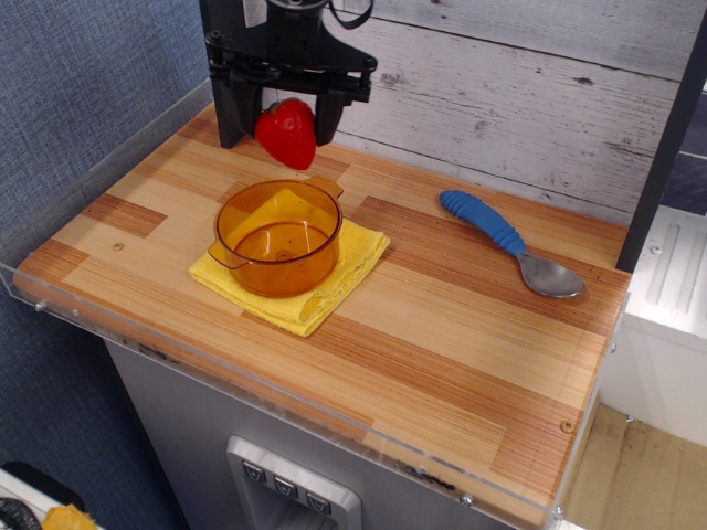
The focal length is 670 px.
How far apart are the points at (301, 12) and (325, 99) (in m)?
0.066
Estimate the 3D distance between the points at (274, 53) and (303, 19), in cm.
3.1
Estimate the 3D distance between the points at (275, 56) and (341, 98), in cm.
4.7
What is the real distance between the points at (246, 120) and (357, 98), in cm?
7.4
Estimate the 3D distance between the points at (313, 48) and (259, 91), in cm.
6.5
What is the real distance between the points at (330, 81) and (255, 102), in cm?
5.2
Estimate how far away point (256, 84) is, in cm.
41.4
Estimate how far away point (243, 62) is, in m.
0.408
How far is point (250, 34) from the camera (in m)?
0.406
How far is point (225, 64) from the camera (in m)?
0.416
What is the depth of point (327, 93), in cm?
41.2
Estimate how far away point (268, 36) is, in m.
0.382
